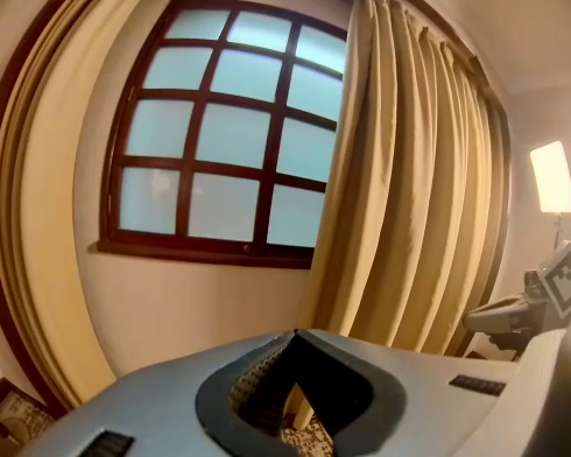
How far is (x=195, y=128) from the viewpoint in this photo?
53.3 centimetres

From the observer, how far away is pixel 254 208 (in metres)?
0.619

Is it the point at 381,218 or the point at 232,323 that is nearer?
the point at 381,218

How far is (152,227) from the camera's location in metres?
0.536

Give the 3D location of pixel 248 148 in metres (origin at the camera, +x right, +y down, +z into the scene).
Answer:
(-0.129, -0.279, 0.588)

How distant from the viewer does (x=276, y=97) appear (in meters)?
0.583

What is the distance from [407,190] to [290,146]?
1.491ft

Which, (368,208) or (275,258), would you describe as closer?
(368,208)

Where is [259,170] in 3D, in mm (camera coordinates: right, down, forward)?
(-92, -203, 607)

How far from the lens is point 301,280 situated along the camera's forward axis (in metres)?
0.675

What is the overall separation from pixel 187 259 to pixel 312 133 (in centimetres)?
64.9

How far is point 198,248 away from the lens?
1.891 feet

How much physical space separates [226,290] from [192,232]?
0.241 metres

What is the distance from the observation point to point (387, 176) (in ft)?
1.653

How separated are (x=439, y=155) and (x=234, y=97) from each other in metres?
0.896

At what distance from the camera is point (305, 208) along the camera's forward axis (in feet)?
2.185
